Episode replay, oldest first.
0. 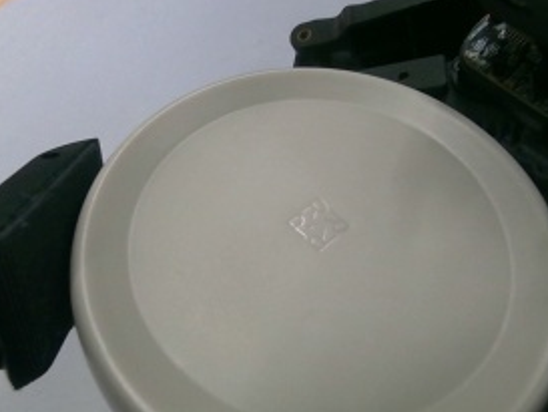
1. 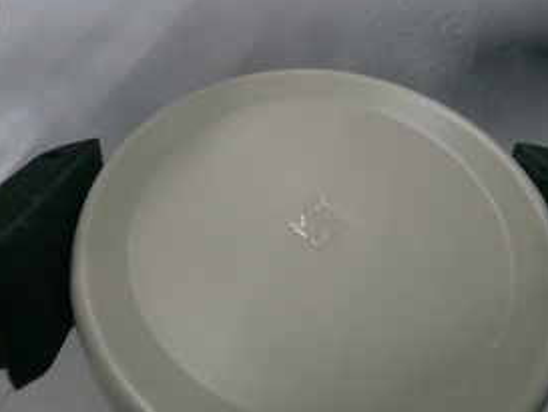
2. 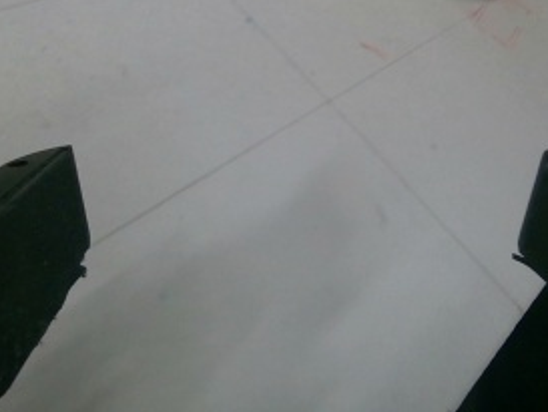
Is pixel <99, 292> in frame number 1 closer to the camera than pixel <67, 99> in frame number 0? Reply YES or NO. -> YES
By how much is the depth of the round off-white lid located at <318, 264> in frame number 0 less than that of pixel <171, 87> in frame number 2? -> 0.087 meters
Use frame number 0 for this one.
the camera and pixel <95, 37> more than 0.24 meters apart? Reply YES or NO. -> YES
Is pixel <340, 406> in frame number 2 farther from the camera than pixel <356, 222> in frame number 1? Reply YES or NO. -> YES
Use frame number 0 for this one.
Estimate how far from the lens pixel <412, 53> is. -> Around 0.135 meters
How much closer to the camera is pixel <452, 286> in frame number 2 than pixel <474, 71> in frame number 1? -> 0.049 meters
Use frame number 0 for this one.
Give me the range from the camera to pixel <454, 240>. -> Around 0.073 meters
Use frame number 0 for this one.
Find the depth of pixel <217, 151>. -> Around 0.082 meters
